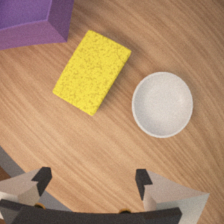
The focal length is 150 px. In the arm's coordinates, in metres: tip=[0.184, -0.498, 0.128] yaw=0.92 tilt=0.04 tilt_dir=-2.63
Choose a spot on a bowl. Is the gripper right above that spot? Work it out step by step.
Bowl: at (162, 104)
Where the gripper would land: (103, 130)
Error right in the picture ≈ 0.092 m
Error up in the picture ≈ 0.042 m
Picture right, in the arm's axes = (cos(yaw), sin(yaw)) = (cos(0.92), sin(0.92)) = (0.606, 0.796)
Picture up, in the arm's axes = (-sin(yaw), cos(yaw)) = (-0.796, 0.606)
Move = error right * picture right + error up * picture up = 0.092 * (0.606, 0.796) + 0.042 * (-0.796, 0.606) = (0.022, 0.099) m
Target = tip + move = (0.184, -0.498) + (0.022, 0.099) = (0.206, -0.399) m
Distance to move = sqrt(0.022^2 + 0.099^2) = 0.101 m
Lined up (within 0.02 m)? 0.101 >= 0.02, so no
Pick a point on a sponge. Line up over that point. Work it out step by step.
Sponge: at (91, 71)
Where the gripper would land: (103, 130)
Error right in the picture ≈ -0.014 m
Error up in the picture ≈ 0.088 m
Picture right, in the arm's axes = (cos(yaw), sin(yaw)) = (cos(0.92), sin(0.92)) = (0.606, 0.796)
Picture up, in the arm's axes = (-sin(yaw), cos(yaw)) = (-0.796, 0.606)
Move = error right * picture right + error up * picture up = -0.014 * (0.606, 0.796) + 0.088 * (-0.796, 0.606) = (-0.079, 0.042) m
Target = tip + move = (0.184, -0.498) + (-0.079, 0.042) = (0.105, -0.456) m
Distance to move = sqrt((-0.079)^2 + 0.042^2) = 0.089 m
Lined up before moving (within 0.02 m)? 0.089 >= 0.02, so no
